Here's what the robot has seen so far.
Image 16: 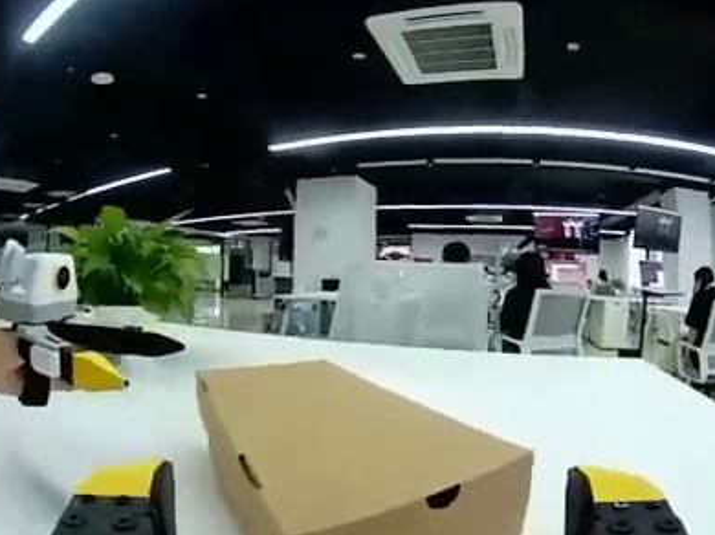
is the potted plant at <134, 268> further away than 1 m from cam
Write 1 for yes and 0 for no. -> 0
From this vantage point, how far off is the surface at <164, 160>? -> 4.45 m
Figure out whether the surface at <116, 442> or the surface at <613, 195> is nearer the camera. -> the surface at <116, 442>
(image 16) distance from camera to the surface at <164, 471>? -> 0.09 m
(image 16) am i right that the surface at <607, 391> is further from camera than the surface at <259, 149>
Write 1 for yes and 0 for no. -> 0
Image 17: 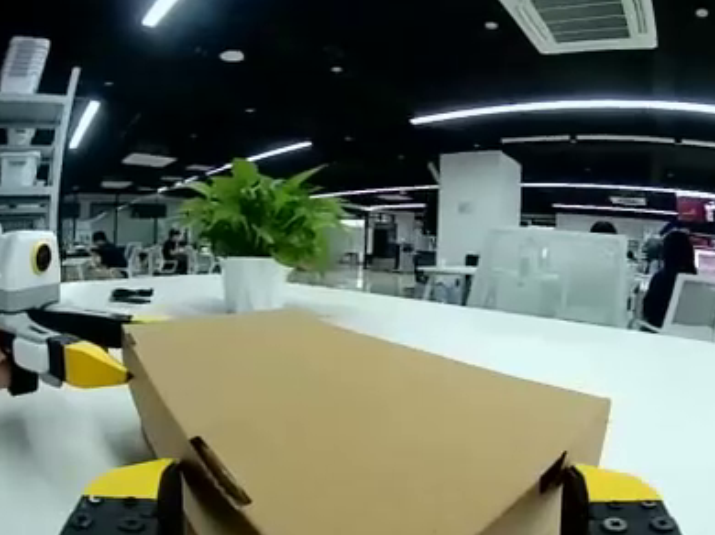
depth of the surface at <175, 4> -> 1.93 m
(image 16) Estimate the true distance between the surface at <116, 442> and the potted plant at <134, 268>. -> 0.41 m
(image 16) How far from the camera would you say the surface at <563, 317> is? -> 2.21 m
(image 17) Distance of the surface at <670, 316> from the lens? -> 1.65 m
